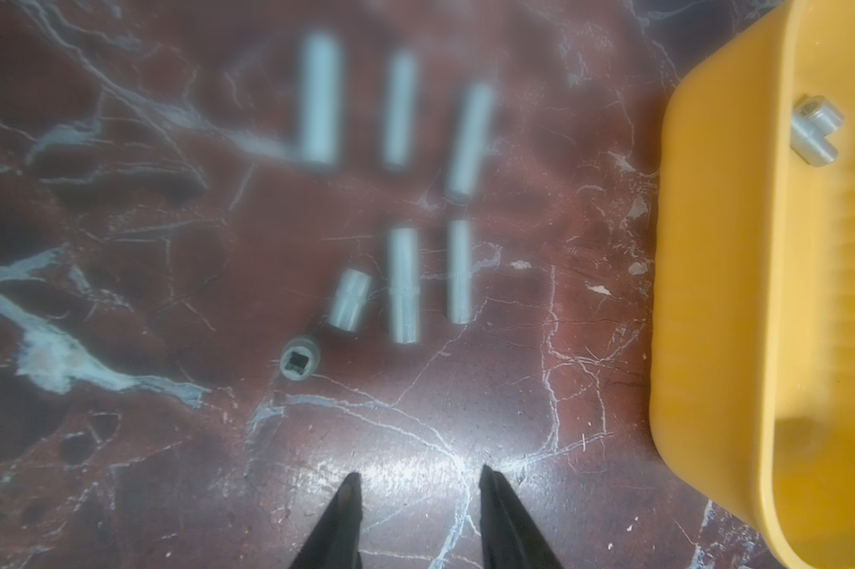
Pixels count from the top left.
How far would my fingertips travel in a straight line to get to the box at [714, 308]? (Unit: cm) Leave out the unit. 14.8
